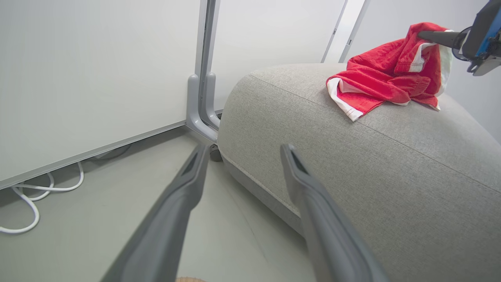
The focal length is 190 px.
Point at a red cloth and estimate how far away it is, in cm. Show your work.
Location: (397, 73)
Opposite edges: (327, 79), (450, 63)
Size in pixels = sqrt((450 - 327)^2 + (79 - 63)^2) = 124 px
Actual size: about 21.6 cm
Distance = focal length * actual size / size in pixels = 190 * 21.6 / 124 = 33.1 cm
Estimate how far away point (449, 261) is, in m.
0.24
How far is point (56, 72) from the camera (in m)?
0.34
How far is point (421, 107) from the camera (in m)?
0.35
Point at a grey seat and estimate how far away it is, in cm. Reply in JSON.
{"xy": [404, 163], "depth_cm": 26.2}
